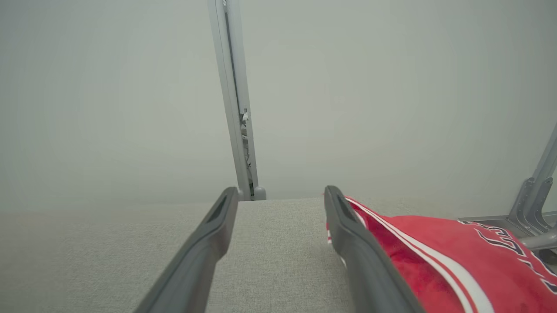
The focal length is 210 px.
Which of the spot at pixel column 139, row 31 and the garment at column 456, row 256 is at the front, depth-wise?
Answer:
garment at column 456, row 256
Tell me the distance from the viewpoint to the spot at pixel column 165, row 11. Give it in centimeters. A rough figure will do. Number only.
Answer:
53
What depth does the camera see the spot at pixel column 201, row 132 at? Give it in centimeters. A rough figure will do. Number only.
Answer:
65
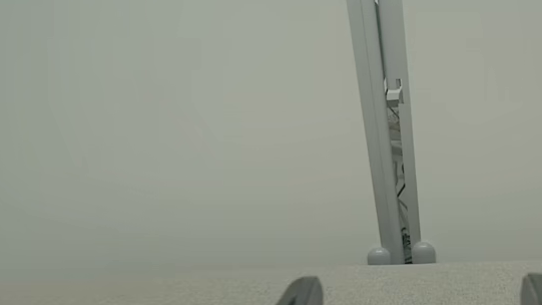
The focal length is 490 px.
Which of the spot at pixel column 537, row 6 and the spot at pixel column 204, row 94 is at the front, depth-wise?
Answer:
spot at pixel column 537, row 6
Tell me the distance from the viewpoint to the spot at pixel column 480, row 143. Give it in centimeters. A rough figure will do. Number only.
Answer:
69
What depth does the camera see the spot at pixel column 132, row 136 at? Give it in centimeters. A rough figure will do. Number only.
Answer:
86
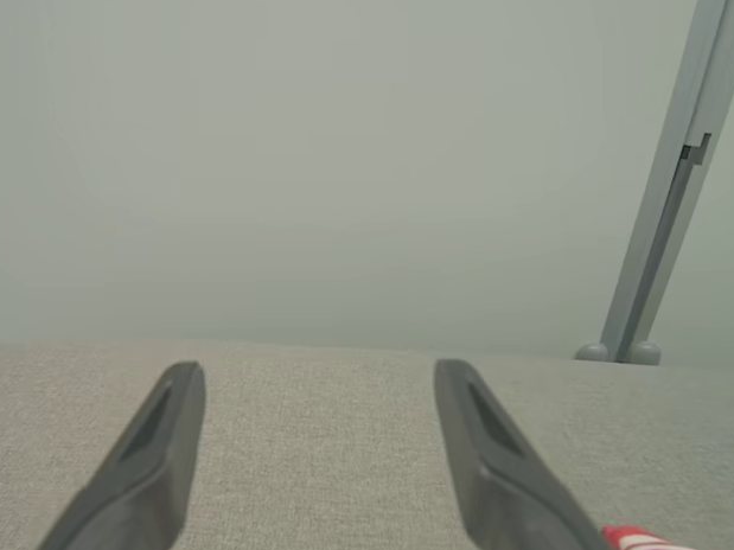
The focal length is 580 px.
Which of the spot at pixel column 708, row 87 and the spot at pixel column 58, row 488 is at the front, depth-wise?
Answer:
spot at pixel column 58, row 488
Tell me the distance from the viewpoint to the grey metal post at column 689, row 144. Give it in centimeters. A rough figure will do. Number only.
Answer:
68
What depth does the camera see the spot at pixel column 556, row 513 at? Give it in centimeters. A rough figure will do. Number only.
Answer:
7
